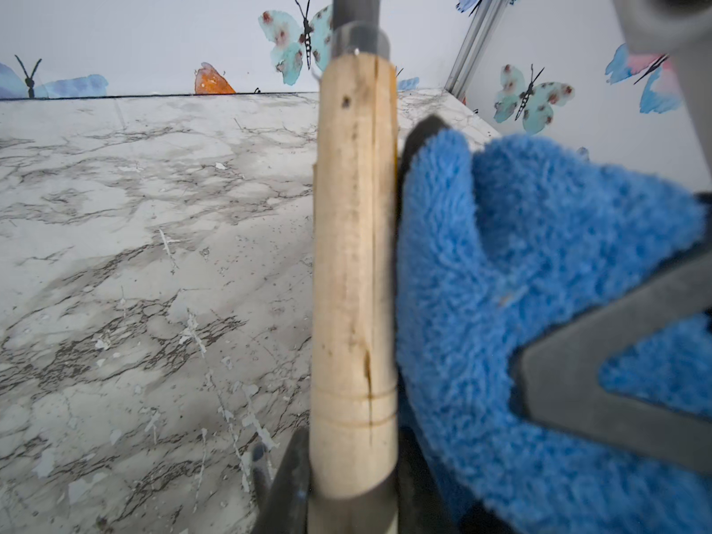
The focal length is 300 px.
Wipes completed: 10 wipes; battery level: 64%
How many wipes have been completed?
A total of 10 wipes have been completed.
Is the distance from the camera to the point seen at column 352, row 277 greater than the distance to pixel column 274, row 38? Answer yes or no.
no
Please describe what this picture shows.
A wooden rod stands upright in the foreground beside a fluffy blue material, with a marble-patterned surface and a white wall decorated with butterflies behind them.
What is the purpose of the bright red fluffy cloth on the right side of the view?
The fluffy cloth is blue rather than red, and its purpose is not evident from the photo.
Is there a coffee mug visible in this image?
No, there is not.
